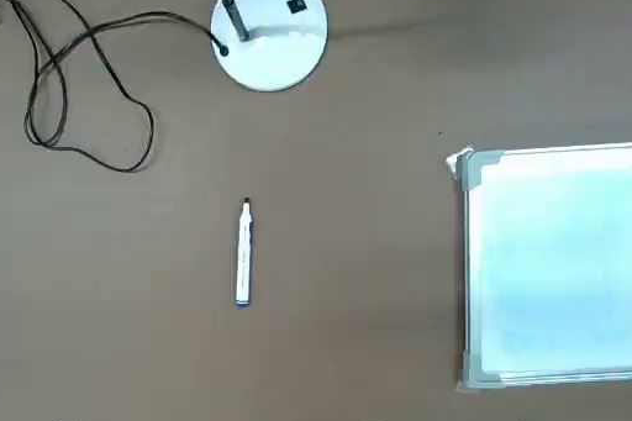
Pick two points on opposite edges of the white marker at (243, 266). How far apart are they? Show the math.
Actual size ≈ 13.3 cm
Edges: (242, 305), (246, 199)
Size in pixels = sqrt((246 - 242)^2 + (305 - 199)^2) = 106 px
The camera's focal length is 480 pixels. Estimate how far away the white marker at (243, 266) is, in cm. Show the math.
Distance from the camera = focal length * actual size / size in pixels = 480 * 13.3 / 106 = 60.2 cm
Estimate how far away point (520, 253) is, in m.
0.59
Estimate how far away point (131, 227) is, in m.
0.61
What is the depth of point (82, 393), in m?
0.64
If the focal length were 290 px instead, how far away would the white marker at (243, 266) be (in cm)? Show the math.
Distance from the camera = focal length * actual size / size in pixels = 290 * 13.3 / 106 = 36.4 cm
